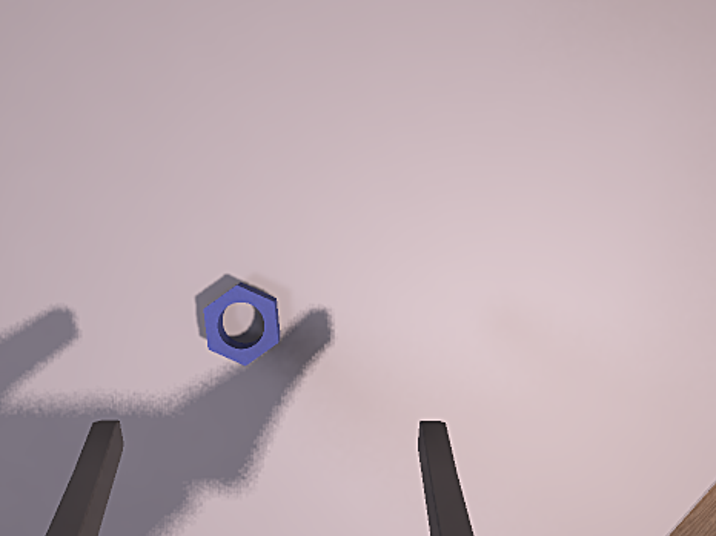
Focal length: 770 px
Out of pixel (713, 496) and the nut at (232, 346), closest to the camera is the nut at (232, 346).
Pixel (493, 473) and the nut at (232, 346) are 0.084 m apart.
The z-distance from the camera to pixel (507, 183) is 0.216 m.
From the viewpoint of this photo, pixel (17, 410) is 0.215 m away.
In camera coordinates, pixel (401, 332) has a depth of 0.218 m.
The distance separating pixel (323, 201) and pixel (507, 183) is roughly 0.052 m.
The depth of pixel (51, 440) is 0.216 m.
